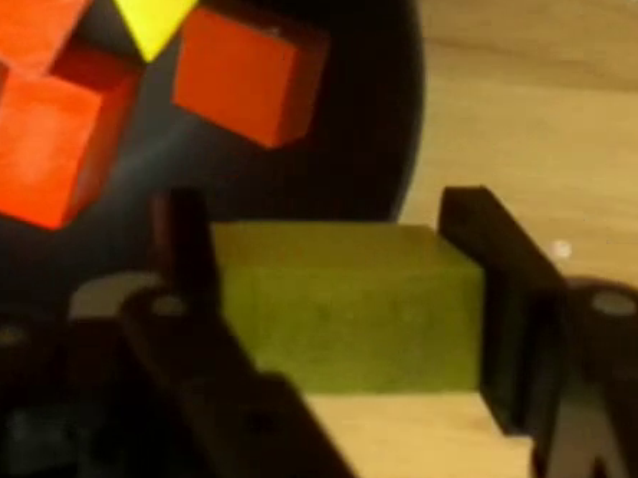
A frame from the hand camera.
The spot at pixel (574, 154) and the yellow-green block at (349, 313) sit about 0.161m from each other.
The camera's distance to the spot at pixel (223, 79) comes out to 0.252m.
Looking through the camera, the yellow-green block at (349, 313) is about 0.151m away.
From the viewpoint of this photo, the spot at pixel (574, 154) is 0.296m away.
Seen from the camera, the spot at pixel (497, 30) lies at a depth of 0.277m.
